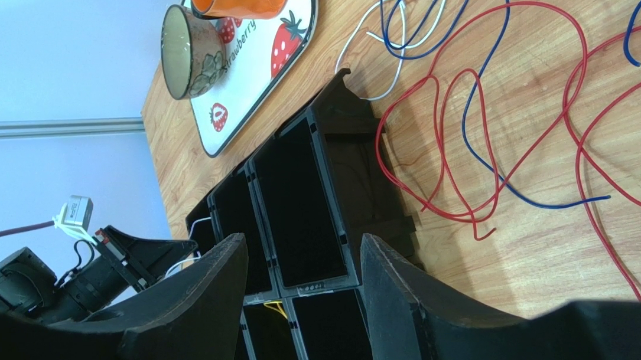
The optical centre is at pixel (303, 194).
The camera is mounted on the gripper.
Q: I need the 3D location of the orange cup in the camera's coordinate frame (x right, y down, z forward). What is it in cm?
A: -5.0, -20.4, 41.1
